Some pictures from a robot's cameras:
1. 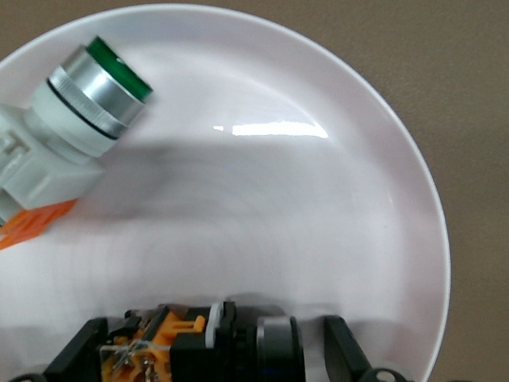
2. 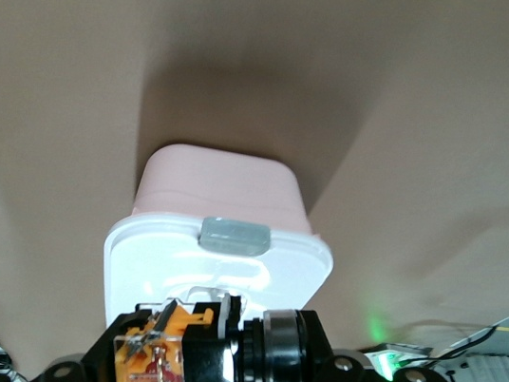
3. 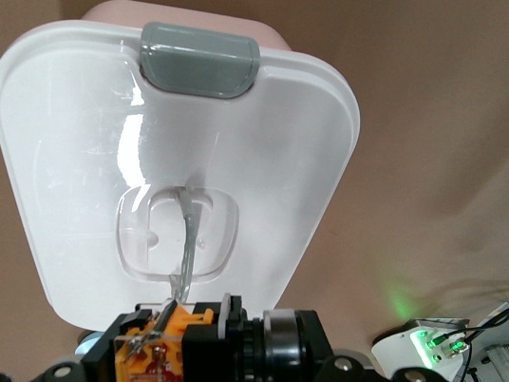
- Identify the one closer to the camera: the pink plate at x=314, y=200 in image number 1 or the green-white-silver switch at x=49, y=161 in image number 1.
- The green-white-silver switch
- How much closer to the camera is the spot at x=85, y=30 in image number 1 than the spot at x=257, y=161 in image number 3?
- 150 millimetres
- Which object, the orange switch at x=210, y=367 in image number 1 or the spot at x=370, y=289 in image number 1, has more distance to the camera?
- The spot at x=370, y=289 in image number 1
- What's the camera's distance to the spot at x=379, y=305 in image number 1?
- 138 millimetres
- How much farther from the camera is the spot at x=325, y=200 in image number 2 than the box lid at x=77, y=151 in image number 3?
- 311 millimetres
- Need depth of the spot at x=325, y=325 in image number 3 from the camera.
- 813 millimetres
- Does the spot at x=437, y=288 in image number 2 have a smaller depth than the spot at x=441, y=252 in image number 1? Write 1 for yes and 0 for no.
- 0
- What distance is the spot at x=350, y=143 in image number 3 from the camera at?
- 261 millimetres
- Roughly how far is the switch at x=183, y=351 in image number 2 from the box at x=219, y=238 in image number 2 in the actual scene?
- 216 millimetres
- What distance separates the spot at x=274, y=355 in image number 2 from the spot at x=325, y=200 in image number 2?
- 433 millimetres
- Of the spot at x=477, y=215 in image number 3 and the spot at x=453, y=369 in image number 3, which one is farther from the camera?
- The spot at x=453, y=369 in image number 3
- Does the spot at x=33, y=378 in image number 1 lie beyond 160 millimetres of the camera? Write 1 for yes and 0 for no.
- 0
